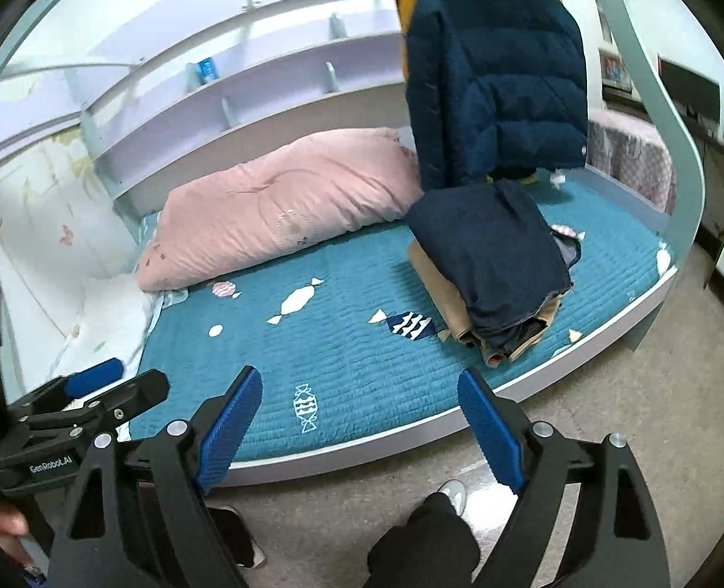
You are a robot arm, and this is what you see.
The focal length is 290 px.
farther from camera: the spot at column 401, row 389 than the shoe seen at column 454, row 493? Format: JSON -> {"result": false}
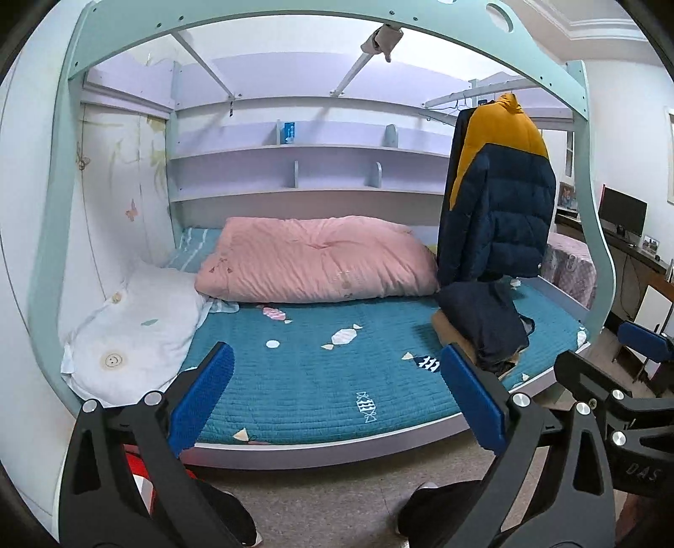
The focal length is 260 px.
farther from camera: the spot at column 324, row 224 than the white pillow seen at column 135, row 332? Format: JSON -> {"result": true}
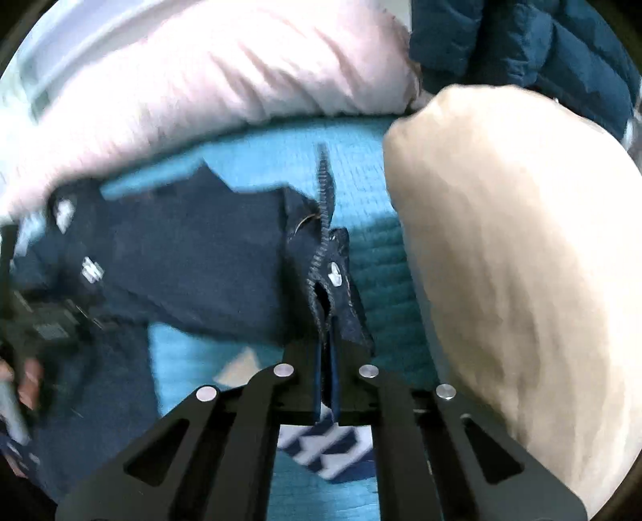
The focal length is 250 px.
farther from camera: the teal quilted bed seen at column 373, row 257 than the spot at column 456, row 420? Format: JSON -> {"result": true}
